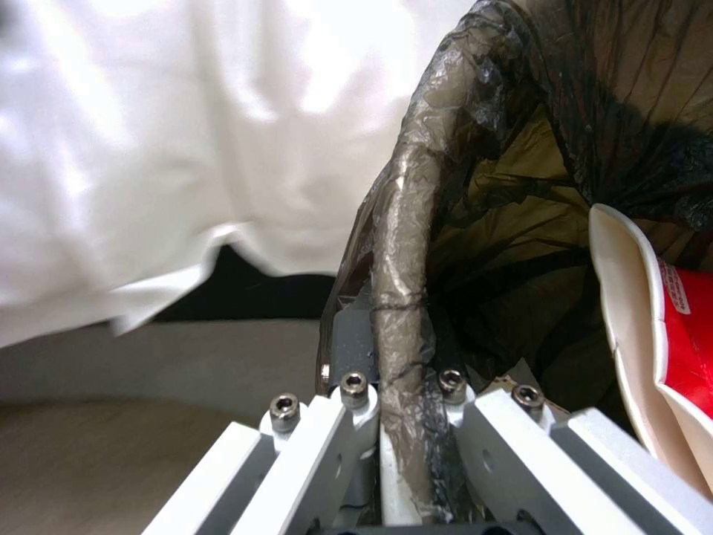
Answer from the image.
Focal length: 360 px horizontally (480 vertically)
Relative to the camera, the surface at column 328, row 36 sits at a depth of two hundred forty-three millimetres.
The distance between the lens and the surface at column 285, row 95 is two hundred thirty-nine millimetres.
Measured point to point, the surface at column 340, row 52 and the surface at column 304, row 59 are twenty-six millimetres apart.
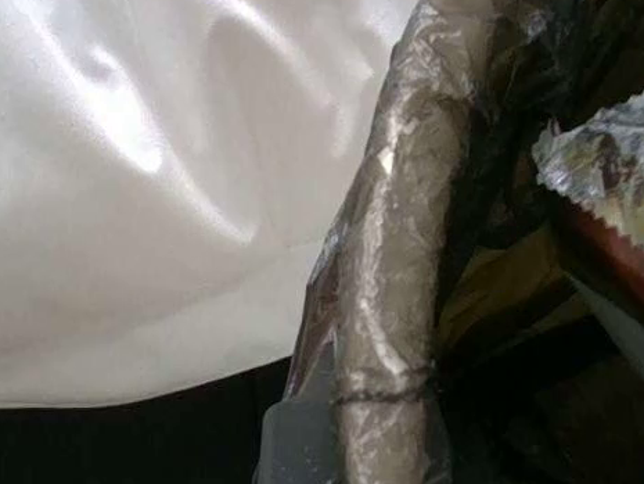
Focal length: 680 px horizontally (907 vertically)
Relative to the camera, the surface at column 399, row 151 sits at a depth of one hundred nineteen millimetres.
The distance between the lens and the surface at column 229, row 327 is two hundred eighty-nine millimetres.
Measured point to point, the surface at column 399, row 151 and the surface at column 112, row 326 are one hundred eighty millimetres apart.
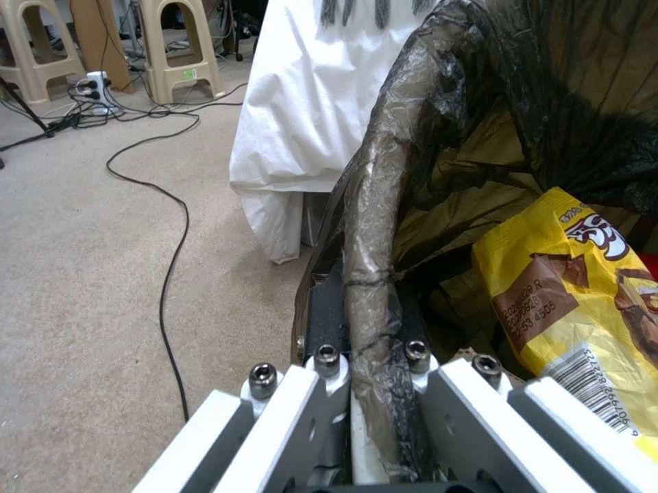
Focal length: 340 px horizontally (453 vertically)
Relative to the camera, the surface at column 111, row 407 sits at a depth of five hundred seventeen millimetres.
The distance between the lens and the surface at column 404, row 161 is one hundred thirty-one millimetres.
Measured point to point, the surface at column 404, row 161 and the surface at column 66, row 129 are one thousand six hundred eighty-three millimetres apart.
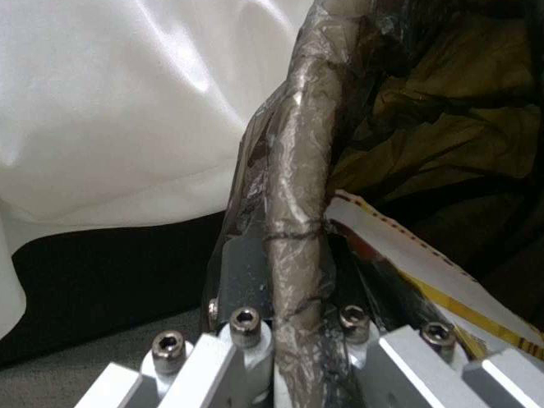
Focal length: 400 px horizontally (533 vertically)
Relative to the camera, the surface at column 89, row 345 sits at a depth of four hundred two millimetres.
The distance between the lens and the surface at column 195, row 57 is two hundred thirty-five millimetres.
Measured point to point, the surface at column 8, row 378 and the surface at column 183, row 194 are two hundred eighty-seven millimetres apart.
